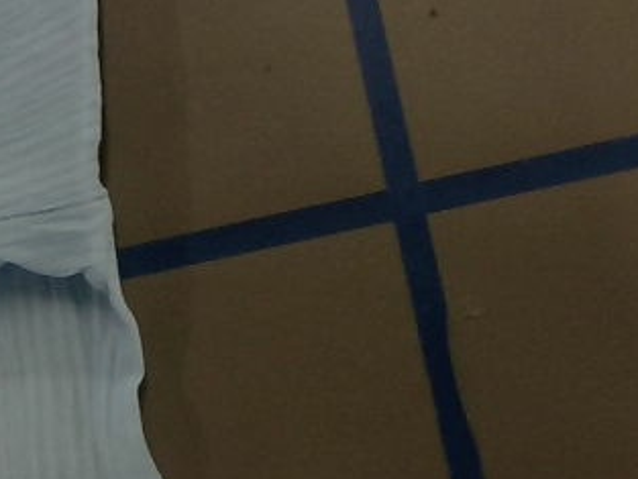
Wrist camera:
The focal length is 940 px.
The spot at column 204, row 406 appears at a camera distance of 288 mm.
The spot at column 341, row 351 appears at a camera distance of 288 mm.
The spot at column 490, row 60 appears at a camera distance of 295 mm.
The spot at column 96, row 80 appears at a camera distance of 286 mm.
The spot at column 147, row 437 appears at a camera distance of 288 mm.
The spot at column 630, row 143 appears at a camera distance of 290 mm.
